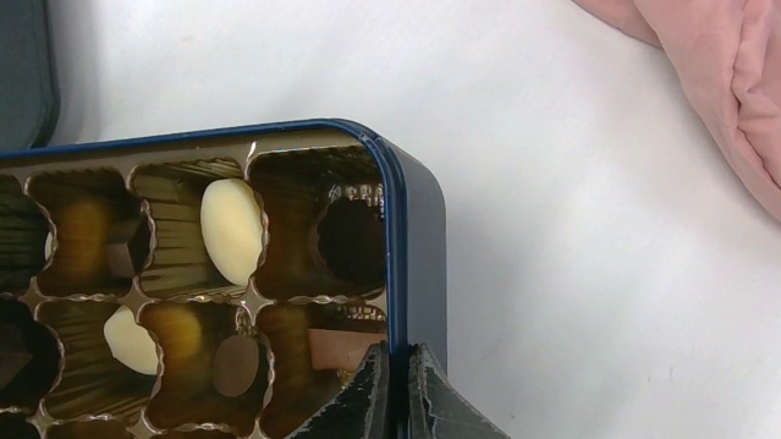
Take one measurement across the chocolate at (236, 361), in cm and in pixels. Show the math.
Physical size ≈ 2.2 cm
Edges: (236, 335), (236, 396)
Size in pixels = 396 - 335 = 61 px
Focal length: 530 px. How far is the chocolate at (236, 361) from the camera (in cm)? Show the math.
Depth = focal length · physical size / size in pixels = 530 · 2.2 / 61 = 19.1 cm
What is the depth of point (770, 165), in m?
0.220
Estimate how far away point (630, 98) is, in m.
0.266
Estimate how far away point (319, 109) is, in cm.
26.8
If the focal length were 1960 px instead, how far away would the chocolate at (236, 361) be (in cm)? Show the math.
Depth = focal length · physical size / size in pixels = 1960 · 2.2 / 61 = 70.7 cm
